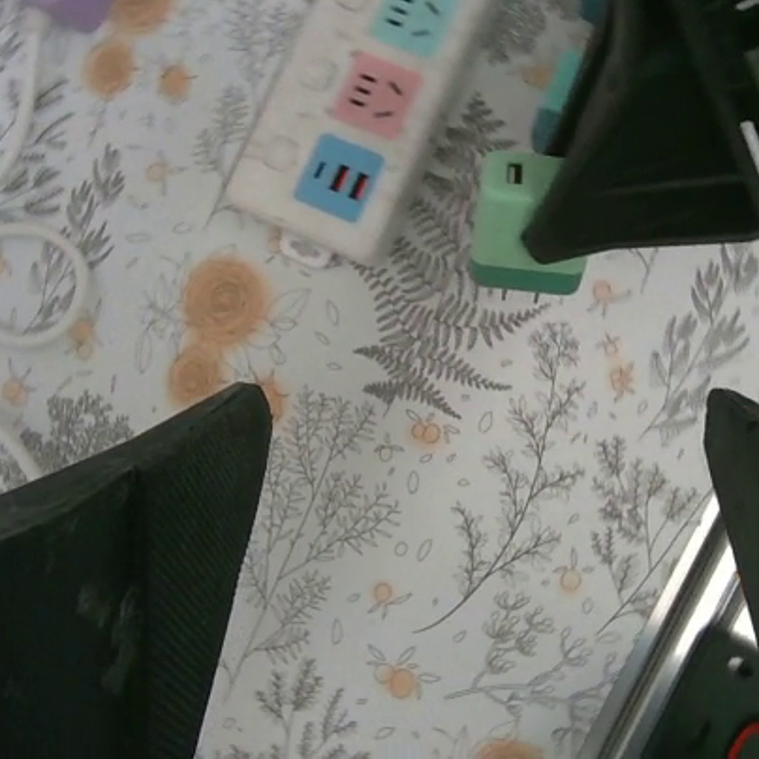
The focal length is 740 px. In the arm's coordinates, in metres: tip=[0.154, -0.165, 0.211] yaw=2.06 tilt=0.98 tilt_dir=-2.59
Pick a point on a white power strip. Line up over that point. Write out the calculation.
White power strip: at (354, 115)
Where the gripper would land: (533, 396)
Gap right in the picture ≈ -0.080 m
Gap up in the picture ≈ 0.130 m
Picture right, in the arm's axes = (cos(yaw), sin(yaw)) = (cos(2.06), sin(2.06)) = (-0.470, 0.883)
Picture up, in the arm's axes = (-sin(yaw), cos(yaw)) = (-0.883, -0.470)
Move = gap right * picture right + gap up * picture up = -0.080 * (-0.470, 0.883) + 0.130 * (-0.883, -0.470) = (-0.077, -0.132) m
Goal = tip + move = (0.154, -0.165) + (-0.077, -0.132) = (0.077, -0.297) m
Distance to move = sqrt((-0.077)^2 + (-0.132)^2) = 0.153 m
Lined up already (within 0.02 m)? 0.153 >= 0.02, so no
